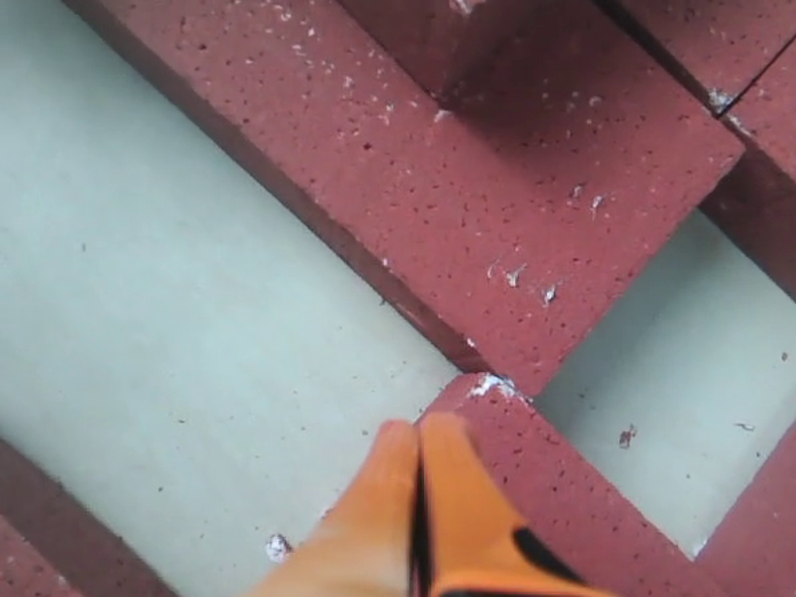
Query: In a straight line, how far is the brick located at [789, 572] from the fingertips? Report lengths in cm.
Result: Roughly 15.6 cm.
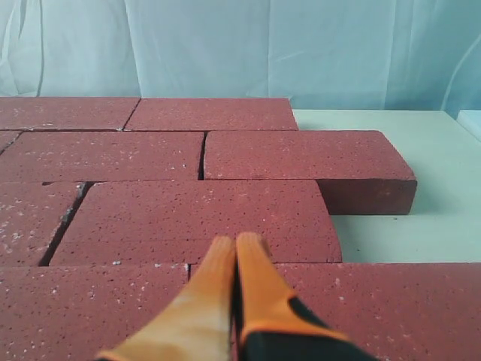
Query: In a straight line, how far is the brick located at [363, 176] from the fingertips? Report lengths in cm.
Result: Roughly 32.1 cm.
